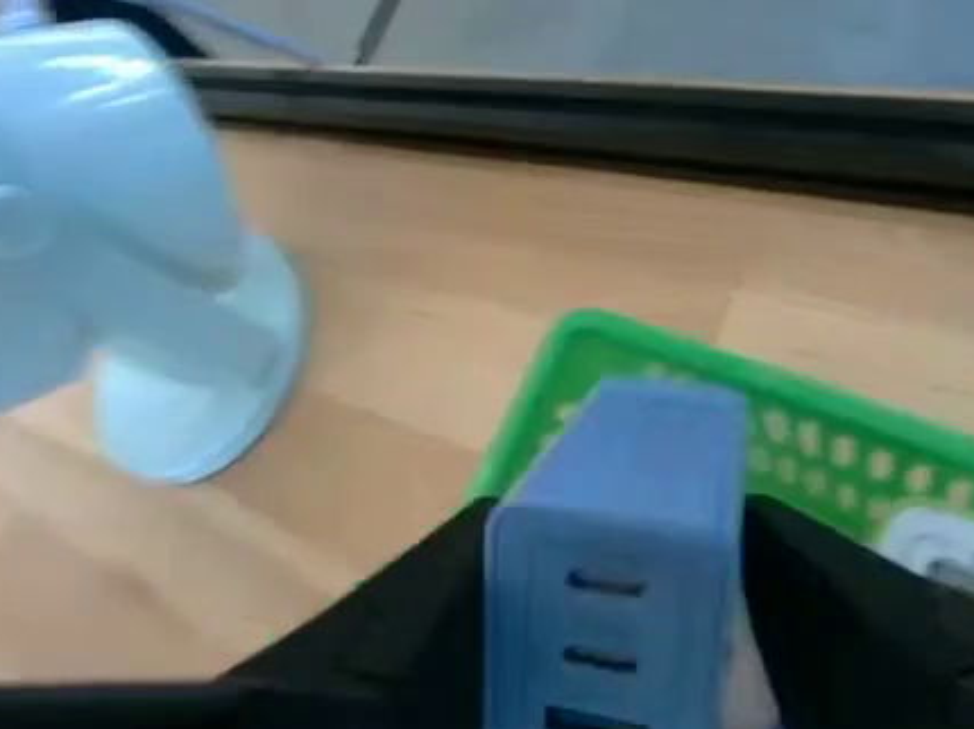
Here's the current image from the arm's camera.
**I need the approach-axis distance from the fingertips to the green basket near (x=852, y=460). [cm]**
2.5cm

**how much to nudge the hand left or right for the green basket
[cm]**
right 4.2cm

